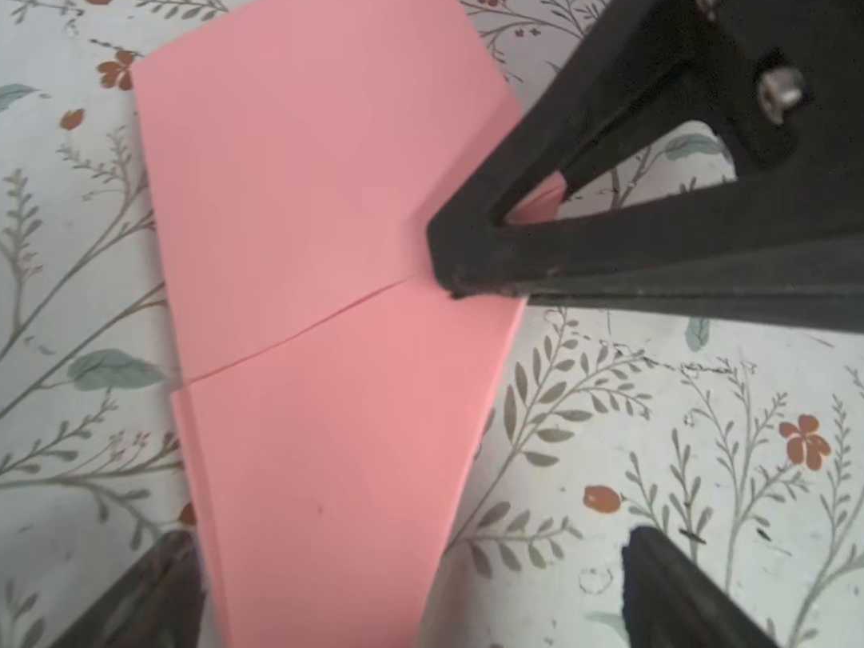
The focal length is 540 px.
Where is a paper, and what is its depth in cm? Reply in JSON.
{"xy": [323, 112], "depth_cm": 14.6}
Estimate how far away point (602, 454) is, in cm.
14.1
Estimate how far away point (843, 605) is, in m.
0.13
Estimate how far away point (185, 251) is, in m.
0.14
